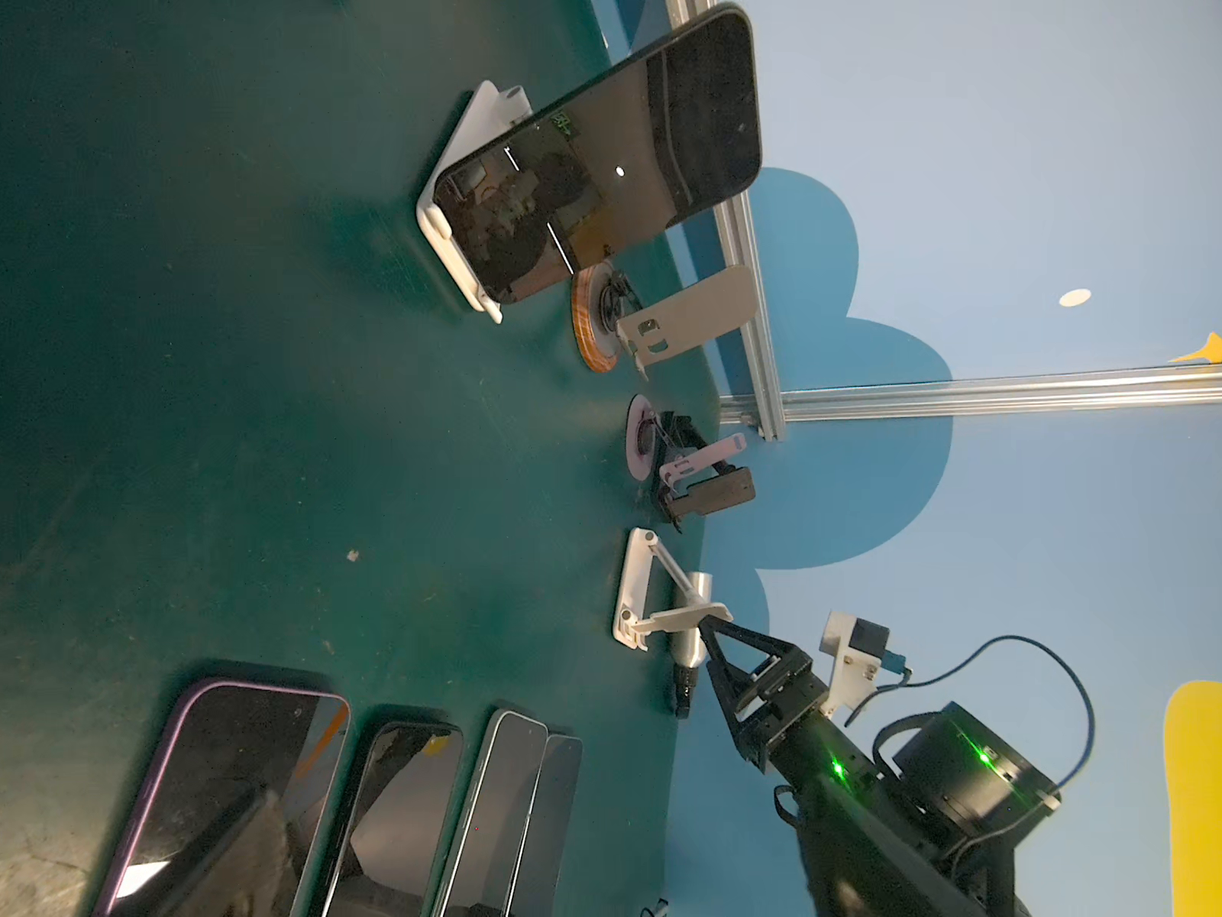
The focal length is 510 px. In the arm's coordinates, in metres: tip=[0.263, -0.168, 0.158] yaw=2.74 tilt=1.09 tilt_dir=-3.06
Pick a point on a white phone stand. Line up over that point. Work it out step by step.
White phone stand: at (454, 260)
Where the gripper would land: (149, 666)
Gap right in the picture ≈ 0.138 m
Gap up in the picture ≈ 0.164 m
Picture right, in the arm's axes = (cos(yaw), sin(yaw)) = (cos(2.74), sin(2.74)) = (-0.920, 0.391)
Picture up, in the arm's axes = (-sin(yaw), cos(yaw)) = (-0.391, -0.920)
Move = gap right × picture right + gap up × picture up = 0.138 × (-0.920, 0.391) + 0.164 × (-0.391, -0.920) = (-0.191, -0.097) m
Target = tip + move = (0.263, -0.168) + (-0.191, -0.097) = (0.072, -0.265) m
Distance to move = √((-0.191)² + (-0.097)²) = 0.214 m
Lined up already (within 0.02 m)? 0.214 ≥ 0.02, so no
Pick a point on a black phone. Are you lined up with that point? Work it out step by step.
Black phone: at (596, 159)
Where the gripper would land: (149, 666)
Gap right in the picture ≈ 0.129 m
Gap up in the picture ≈ 0.184 m
Picture right, in the arm's axes = (cos(yaw), sin(yaw)) = (cos(2.74), sin(2.74)) = (-0.920, 0.391)
Picture up, in the arm's axes = (-sin(yaw), cos(yaw)) = (-0.391, -0.920)
Move = gap right × picture right + gap up × picture up = 0.129 × (-0.920, 0.391) + 0.184 × (-0.391, -0.920) = (-0.191, -0.119) m
Target = tip + move = (0.263, -0.168) + (-0.191, -0.119) = (0.072, -0.287) m
Distance to move = √((-0.191)² + (-0.119)²) = 0.225 m
Lined up (within 0.02 m)? 0.225 ≥ 0.02, so no
